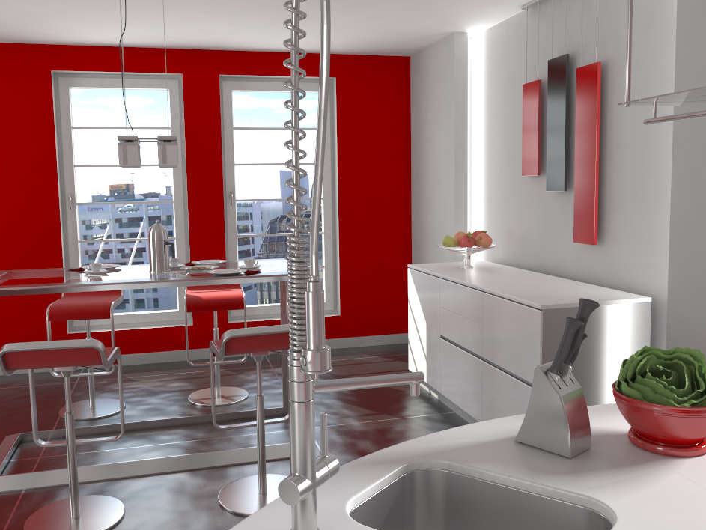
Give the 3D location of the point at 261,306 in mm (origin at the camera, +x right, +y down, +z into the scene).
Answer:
(-814, 370, 5906)

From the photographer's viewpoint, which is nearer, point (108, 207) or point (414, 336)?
point (414, 336)

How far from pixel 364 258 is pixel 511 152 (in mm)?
1817

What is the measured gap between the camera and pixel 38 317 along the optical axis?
532 centimetres

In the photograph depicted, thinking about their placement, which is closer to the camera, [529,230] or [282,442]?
[282,442]

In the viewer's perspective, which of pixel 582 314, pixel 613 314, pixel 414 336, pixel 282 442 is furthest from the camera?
pixel 414 336

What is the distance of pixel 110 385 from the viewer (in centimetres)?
495

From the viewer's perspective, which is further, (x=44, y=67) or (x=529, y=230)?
(x=44, y=67)

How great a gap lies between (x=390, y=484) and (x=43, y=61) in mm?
4985

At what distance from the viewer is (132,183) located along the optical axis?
5.52 m

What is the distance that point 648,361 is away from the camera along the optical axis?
4.80 feet

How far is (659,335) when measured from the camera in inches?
132

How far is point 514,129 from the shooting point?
4625 mm

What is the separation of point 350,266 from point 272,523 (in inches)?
192

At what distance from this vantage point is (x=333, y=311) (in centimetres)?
611

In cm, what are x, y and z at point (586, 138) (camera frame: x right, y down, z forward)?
(131, -71, 375)

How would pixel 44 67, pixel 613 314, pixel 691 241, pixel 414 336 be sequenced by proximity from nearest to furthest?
pixel 691 241
pixel 613 314
pixel 414 336
pixel 44 67

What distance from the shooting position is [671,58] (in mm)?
3179

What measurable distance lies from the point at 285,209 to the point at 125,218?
4.46 feet

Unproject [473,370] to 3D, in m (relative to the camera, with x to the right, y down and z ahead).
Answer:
(0.70, 0.61, 3.87)

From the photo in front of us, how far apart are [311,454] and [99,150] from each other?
16.3ft

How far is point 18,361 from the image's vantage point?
8.69 ft

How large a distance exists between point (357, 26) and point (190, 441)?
3.05 m
